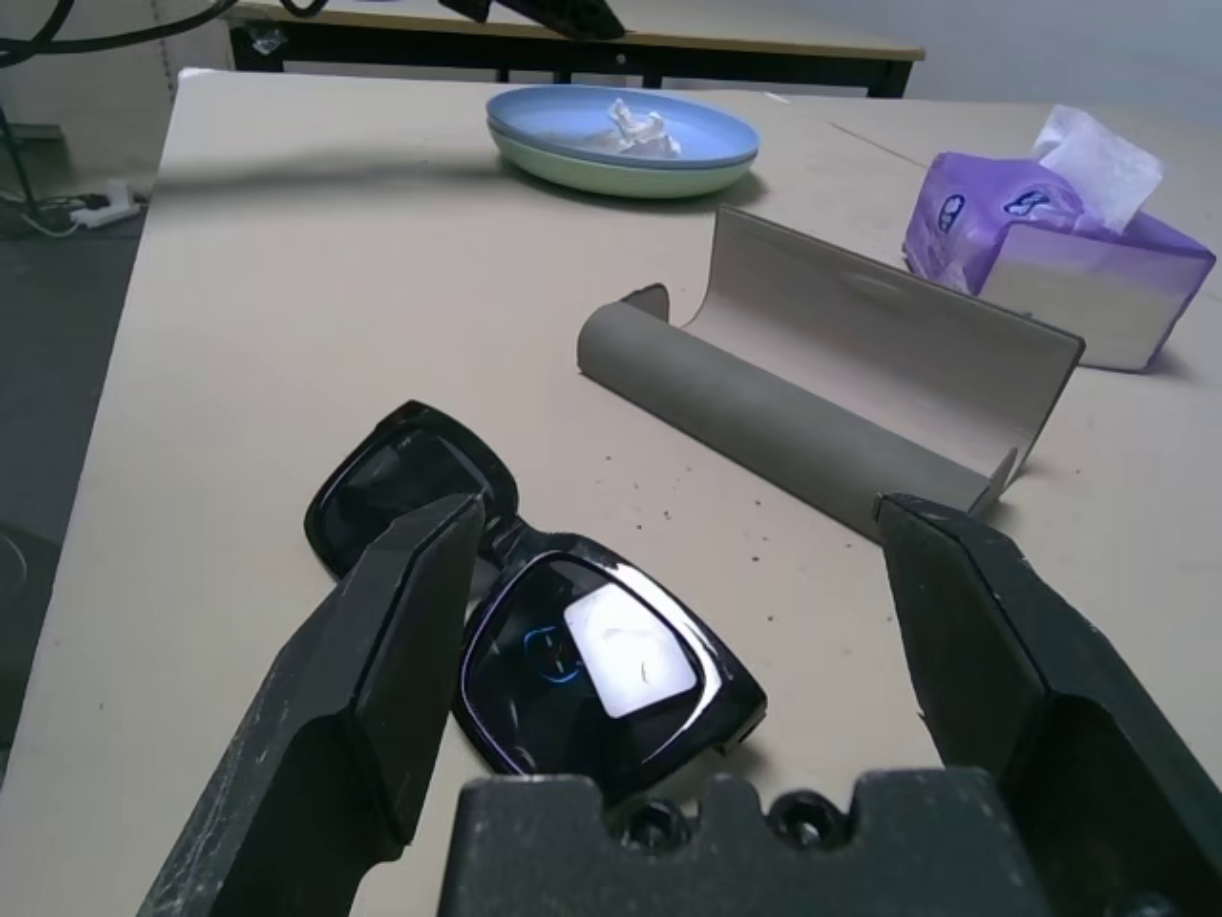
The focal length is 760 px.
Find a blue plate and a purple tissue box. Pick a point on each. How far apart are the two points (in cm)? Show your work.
Blue plate: at (548, 119), depth ~ 55.8 cm
Purple tissue box: at (1003, 234), depth ~ 33.1 cm
Gap in the image plane ~ 26.6 cm
Depth gap = 55.8 - 33.1 = 22.7 cm
Straight-line distance = sqrt(gap in the image plane**2 + depth gap**2) = sqrt(26.6**2 + 22.7**2) = 35.0 cm
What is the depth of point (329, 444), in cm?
23.3
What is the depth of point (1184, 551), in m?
0.250
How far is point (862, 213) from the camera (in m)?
0.519
